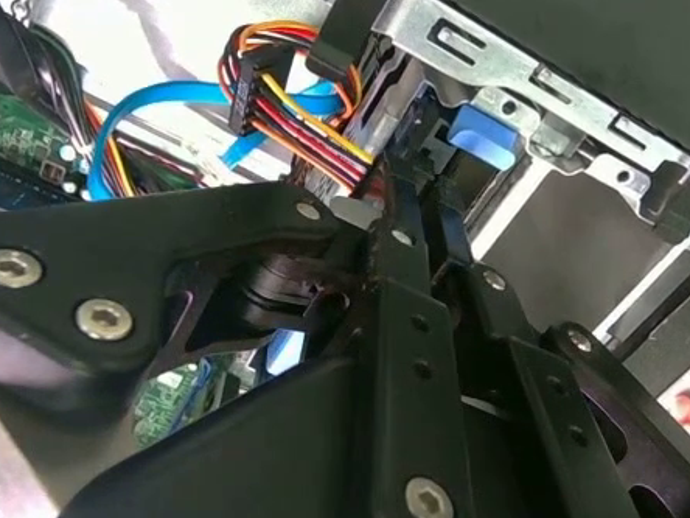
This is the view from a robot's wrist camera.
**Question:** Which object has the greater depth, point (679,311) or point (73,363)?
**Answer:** Point (679,311).

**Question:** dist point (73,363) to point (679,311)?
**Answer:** 0.145 m.

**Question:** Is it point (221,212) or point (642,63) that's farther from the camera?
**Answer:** Point (642,63).

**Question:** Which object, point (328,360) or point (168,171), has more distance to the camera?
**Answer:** Point (168,171).

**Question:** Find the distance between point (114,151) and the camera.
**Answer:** 0.252 m.

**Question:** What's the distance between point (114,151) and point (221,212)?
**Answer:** 0.171 m.

